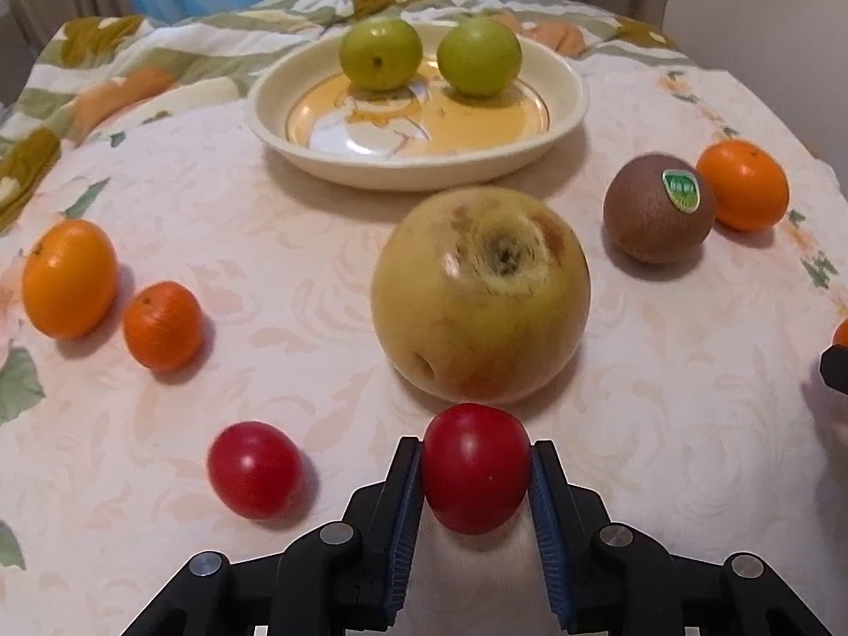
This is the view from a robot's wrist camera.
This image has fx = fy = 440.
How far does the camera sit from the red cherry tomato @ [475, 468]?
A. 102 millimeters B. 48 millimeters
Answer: A. 102 millimeters
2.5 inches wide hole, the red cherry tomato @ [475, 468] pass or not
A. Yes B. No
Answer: A. Yes
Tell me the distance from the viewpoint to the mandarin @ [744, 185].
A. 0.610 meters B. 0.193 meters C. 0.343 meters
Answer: B. 0.193 meters
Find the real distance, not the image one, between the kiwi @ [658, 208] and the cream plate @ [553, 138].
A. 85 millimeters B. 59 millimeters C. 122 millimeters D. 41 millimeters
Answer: B. 59 millimeters
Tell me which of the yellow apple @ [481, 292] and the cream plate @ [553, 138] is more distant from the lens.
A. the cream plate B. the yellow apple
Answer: A. the cream plate
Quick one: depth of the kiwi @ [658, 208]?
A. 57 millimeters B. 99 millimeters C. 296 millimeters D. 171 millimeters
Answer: D. 171 millimeters
